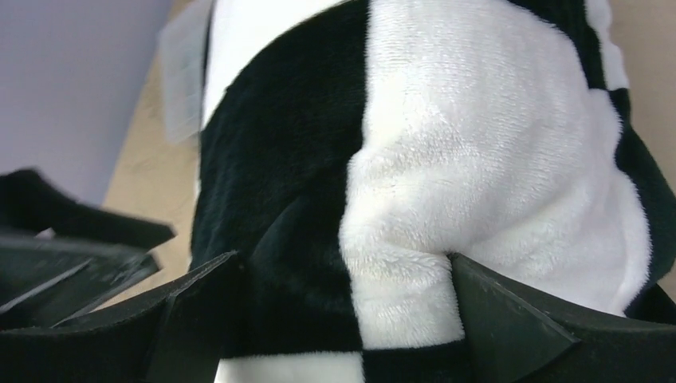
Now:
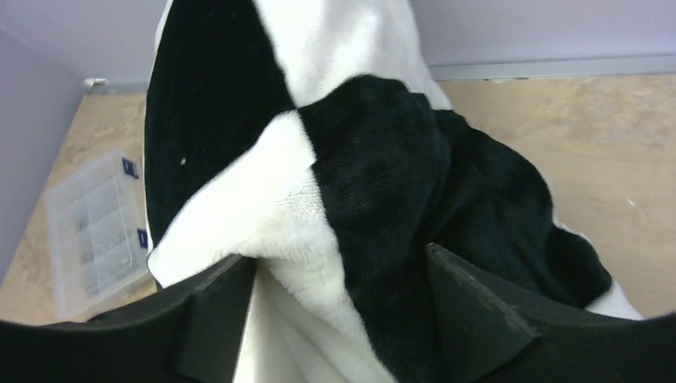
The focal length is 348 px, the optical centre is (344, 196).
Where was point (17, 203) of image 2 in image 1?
[141, 48]
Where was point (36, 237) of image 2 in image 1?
[154, 79]
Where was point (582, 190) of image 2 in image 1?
out of view
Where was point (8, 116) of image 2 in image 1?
out of view
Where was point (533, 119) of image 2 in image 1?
out of view
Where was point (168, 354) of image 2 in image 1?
on the gripper
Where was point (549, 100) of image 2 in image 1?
out of view
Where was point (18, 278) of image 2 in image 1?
[142, 114]
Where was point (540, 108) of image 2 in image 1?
out of view
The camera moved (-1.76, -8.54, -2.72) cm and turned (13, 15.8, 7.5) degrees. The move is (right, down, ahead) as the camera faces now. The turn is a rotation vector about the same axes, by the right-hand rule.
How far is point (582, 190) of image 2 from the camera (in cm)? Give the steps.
Same point in image 1: out of view, so can't triangulate
Estimated depth ≈ 34.3 cm
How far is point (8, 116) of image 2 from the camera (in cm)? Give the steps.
Same point in image 1: out of view, so can't triangulate
Estimated depth ≈ 54.3 cm
